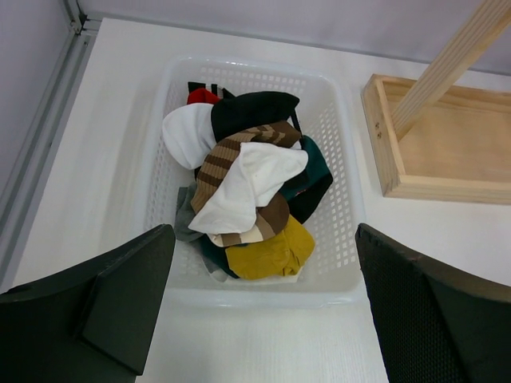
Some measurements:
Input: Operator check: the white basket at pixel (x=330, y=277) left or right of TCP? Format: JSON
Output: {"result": "right"}
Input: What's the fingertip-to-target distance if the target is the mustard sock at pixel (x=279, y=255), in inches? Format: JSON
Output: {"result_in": 9.2}
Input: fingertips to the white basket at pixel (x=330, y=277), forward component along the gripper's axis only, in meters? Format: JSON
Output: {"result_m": 0.090}
